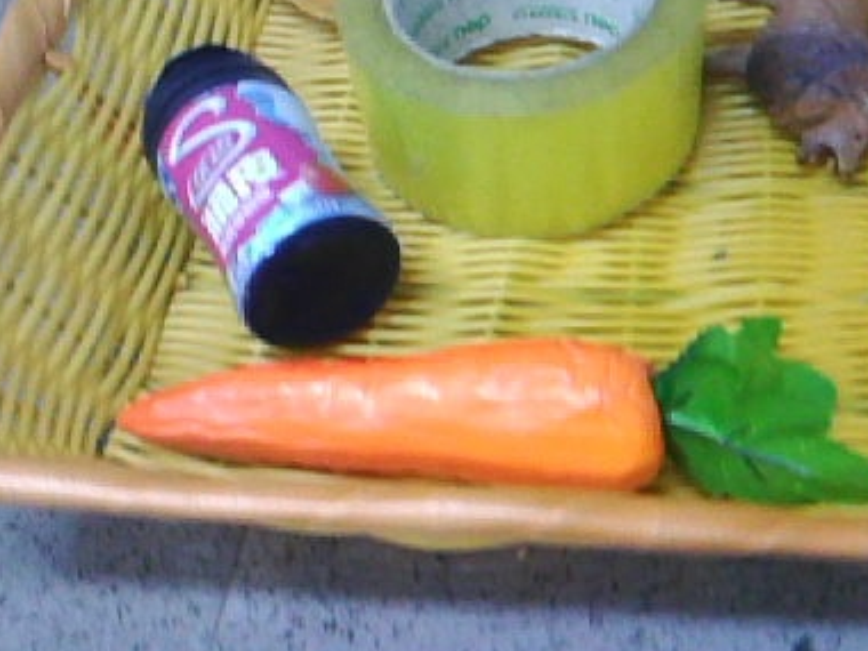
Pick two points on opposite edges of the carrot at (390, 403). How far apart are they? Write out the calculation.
True size ~ 12.9 cm
Edge pixels: (157, 391), (659, 417)
Size in pixels = sqrt((659 - 157)**2 + (417 - 391)**2) = 503 px
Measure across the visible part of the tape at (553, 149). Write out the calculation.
True size ~ 10.3 cm
Edge pixels: (355, 90), (700, 90)
Size in pixels = 700 - 355 = 345 px
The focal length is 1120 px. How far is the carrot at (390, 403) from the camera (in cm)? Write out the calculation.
Depth = focal length * true size / size in pixels = 1120 * 12.9 / 503 = 28.7 cm
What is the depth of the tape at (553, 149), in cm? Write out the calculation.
Depth = focal length * true size / size in pixels = 1120 * 10.3 / 345 = 33.4 cm
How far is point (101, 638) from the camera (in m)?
0.290
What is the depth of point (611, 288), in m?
0.342
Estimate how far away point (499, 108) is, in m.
0.309
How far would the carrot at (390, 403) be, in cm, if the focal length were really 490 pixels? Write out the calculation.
Depth = focal length * true size / size in pixels = 490 * 12.9 / 503 = 12.6 cm
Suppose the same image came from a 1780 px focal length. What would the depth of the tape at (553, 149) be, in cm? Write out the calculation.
Depth = focal length * true size / size in pixels = 1780 * 10.3 / 345 = 53.1 cm
